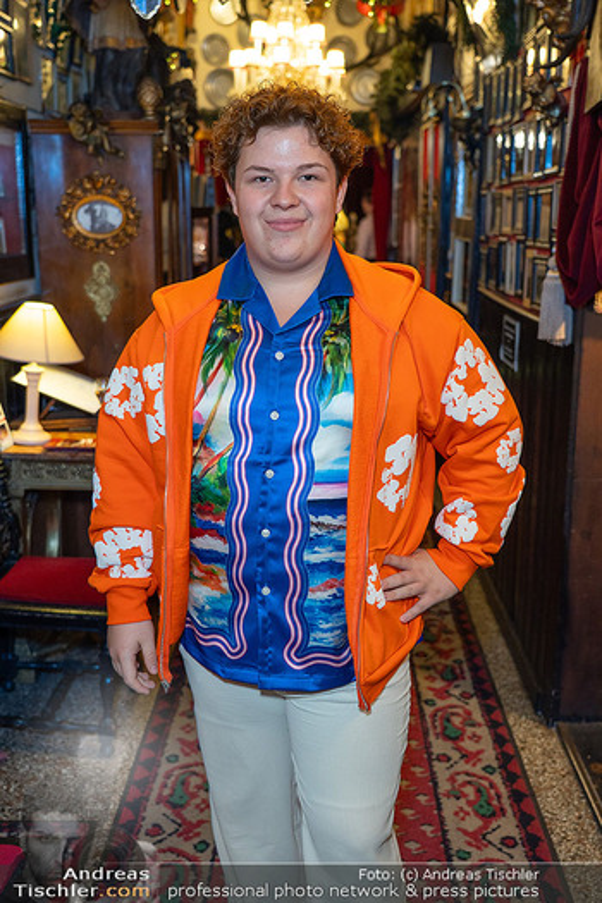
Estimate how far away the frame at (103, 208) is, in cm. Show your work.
Endpoints: (58, 213), (139, 213)
True span ~ 32.3 cm
Span in the image = 139 - 58 = 81 px
Focal length ~ 1000 px
Depth = focal length * true span / span in the image = 1000 * 32.3 / 81 = 398.8 cm
